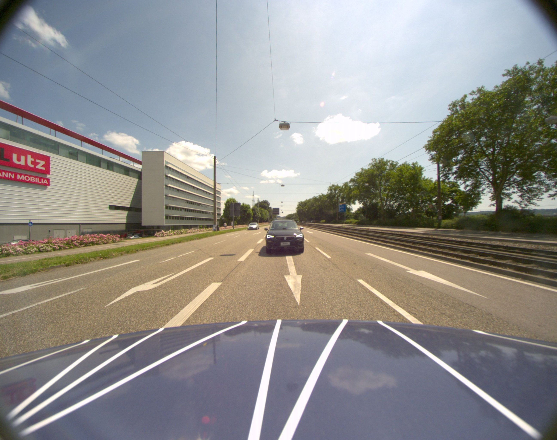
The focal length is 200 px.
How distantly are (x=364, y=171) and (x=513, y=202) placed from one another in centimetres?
3010

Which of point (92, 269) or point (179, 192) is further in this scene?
point (179, 192)

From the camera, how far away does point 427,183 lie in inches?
1451

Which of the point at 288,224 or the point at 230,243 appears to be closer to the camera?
the point at 288,224

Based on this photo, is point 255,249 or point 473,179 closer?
point 255,249

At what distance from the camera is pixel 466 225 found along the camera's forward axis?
26616 mm

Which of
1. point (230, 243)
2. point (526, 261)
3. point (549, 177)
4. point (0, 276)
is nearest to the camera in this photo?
point (0, 276)

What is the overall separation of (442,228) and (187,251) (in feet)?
117

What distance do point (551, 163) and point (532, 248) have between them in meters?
13.4

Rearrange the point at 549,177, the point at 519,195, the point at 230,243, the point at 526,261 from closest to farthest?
the point at 526,261
the point at 230,243
the point at 549,177
the point at 519,195

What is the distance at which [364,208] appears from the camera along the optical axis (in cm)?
6090

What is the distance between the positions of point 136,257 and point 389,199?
47167mm

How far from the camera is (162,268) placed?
24.5 ft

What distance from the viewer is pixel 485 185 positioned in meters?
26.3

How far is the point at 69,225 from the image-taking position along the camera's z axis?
51474 millimetres

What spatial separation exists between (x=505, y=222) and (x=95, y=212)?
290 feet

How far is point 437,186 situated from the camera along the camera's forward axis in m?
34.3

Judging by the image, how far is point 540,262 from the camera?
6.86 meters

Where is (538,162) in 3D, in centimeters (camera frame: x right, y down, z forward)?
(2849, -658, 2149)

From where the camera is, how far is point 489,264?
6577mm

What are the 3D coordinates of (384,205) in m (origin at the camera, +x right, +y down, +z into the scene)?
(27.74, -4.52, 51.83)

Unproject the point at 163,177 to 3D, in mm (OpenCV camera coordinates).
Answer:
(-38692, -14889, 65164)

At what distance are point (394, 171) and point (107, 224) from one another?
82330mm
